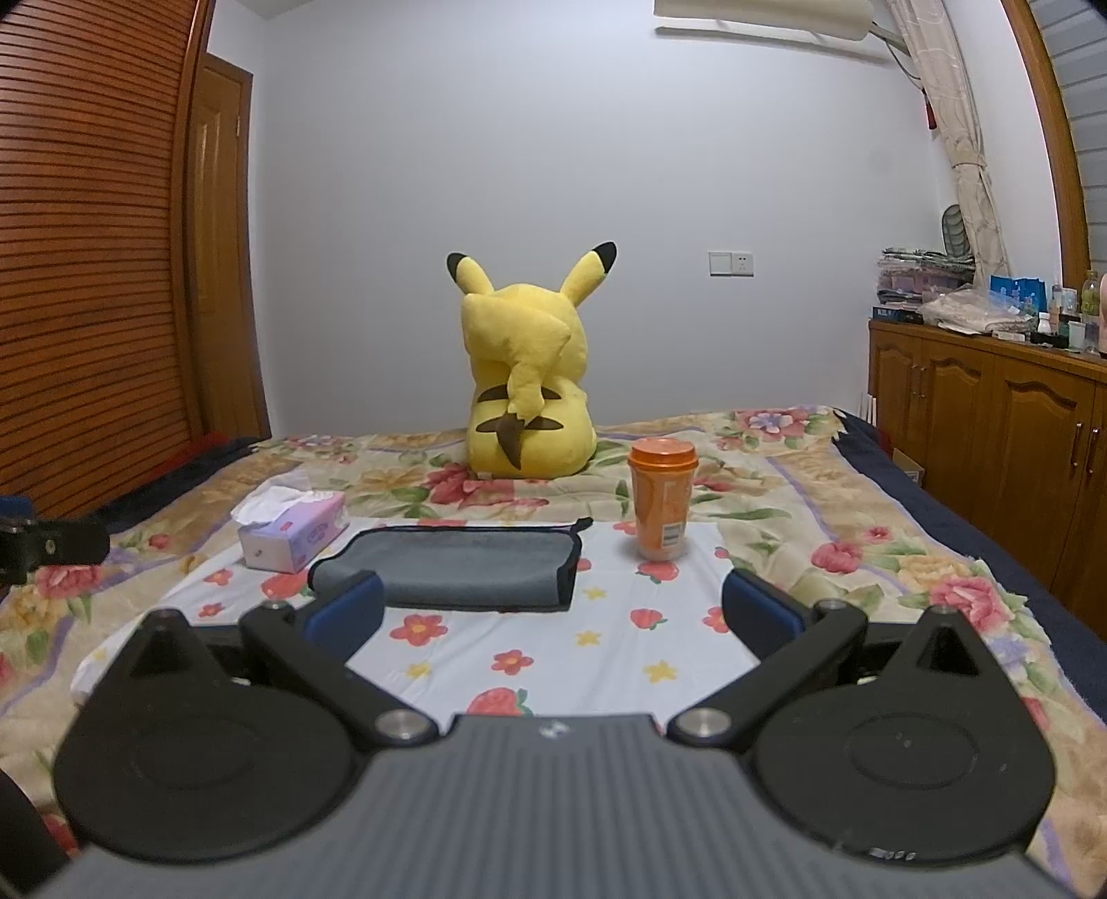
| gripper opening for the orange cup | 6.5 centimetres |
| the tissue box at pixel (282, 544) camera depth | 56.5 centimetres |
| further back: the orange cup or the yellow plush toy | the yellow plush toy |
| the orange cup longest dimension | 14.4 centimetres |
